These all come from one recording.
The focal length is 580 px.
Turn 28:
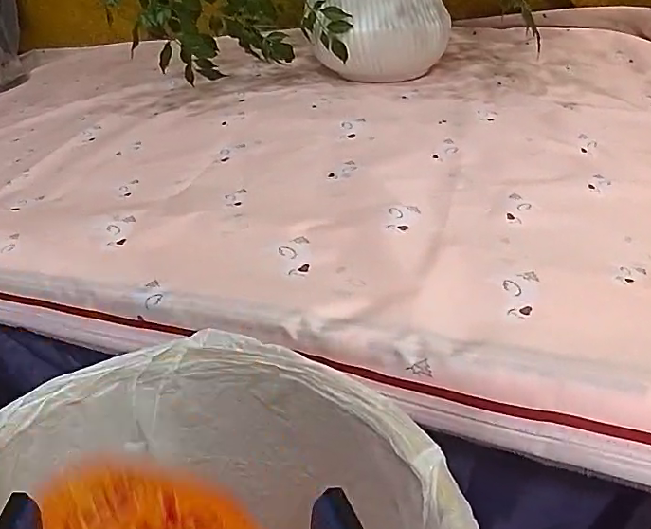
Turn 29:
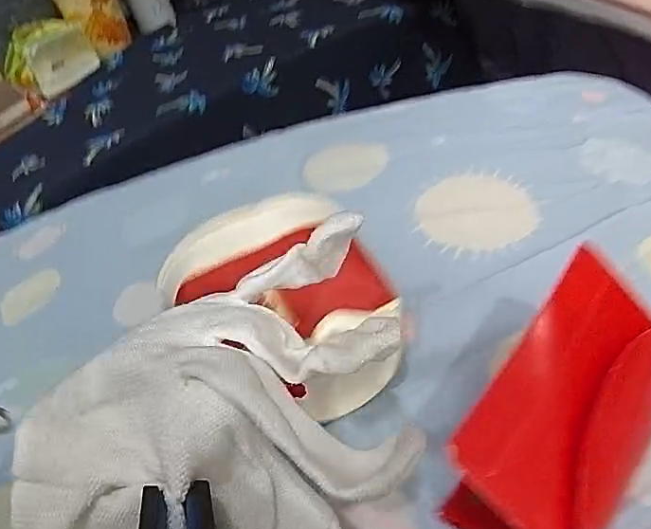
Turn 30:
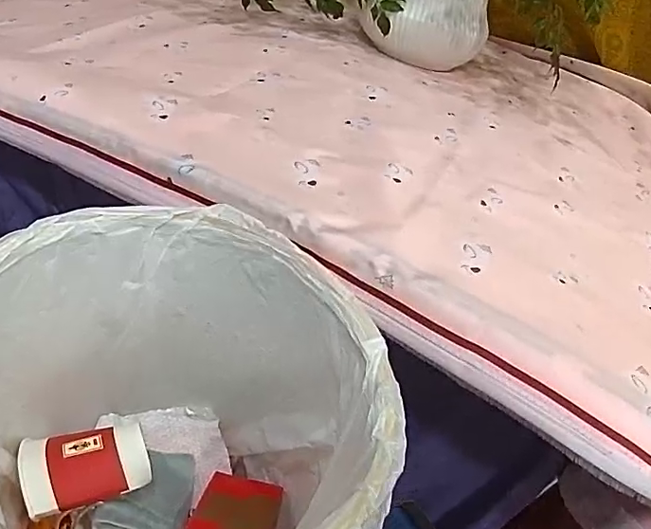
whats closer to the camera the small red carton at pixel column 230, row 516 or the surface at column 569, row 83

small red carton at pixel column 230, row 516

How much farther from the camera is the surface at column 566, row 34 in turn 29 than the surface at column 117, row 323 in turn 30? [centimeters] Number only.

22.3

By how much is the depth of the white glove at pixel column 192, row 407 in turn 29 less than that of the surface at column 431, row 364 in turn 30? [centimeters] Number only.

23.8

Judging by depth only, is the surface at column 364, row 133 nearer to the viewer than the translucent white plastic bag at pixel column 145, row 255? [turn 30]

No

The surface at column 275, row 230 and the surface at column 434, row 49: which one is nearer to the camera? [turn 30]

surface at column 275, row 230

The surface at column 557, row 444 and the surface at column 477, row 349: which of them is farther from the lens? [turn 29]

surface at column 477, row 349

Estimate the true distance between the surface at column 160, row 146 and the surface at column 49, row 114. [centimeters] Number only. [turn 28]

28.9

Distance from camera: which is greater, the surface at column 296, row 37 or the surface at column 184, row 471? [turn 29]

surface at column 296, row 37

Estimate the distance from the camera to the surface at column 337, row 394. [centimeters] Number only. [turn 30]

33.4

